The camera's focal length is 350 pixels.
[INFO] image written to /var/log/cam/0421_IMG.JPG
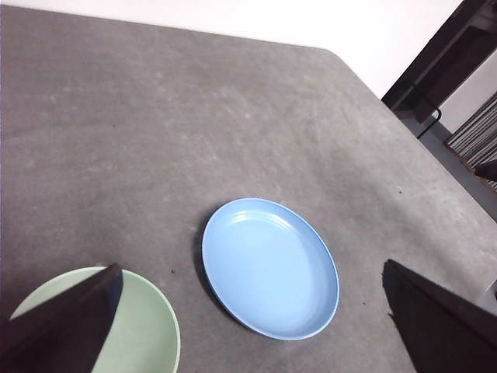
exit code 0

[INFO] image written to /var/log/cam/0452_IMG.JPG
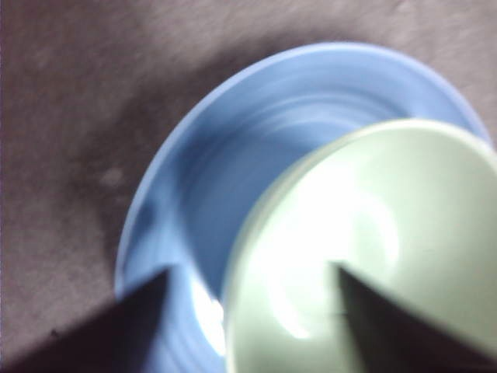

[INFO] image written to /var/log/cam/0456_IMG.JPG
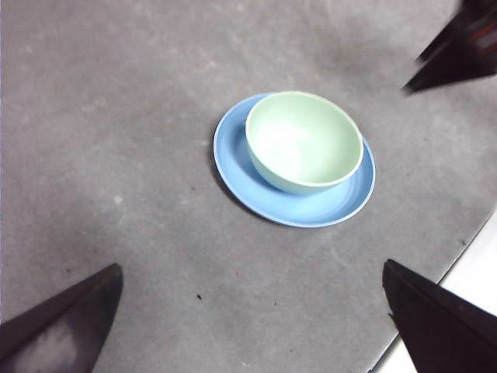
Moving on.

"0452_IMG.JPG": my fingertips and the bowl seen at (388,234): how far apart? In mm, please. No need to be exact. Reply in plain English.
Distance from the fingertips to the bowl seen at (388,234): 87 mm.
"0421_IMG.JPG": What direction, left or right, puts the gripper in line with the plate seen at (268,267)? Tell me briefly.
The plate seen at (268,267) lies to the gripper's right.
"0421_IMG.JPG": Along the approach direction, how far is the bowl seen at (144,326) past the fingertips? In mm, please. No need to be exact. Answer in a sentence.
Along the gripper's pointing direction, the bowl seen at (144,326) lies ahead of the fingertips by 177 mm.
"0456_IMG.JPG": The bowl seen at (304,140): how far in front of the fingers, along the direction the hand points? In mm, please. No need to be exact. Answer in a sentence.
The approach-axis offset between the TCP and the bowl seen at (304,140) is 352 mm.
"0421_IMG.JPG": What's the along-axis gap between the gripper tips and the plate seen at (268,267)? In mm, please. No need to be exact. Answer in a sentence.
Along where the gripper points, the separation between its tips and the plate seen at (268,267) is 303 mm.
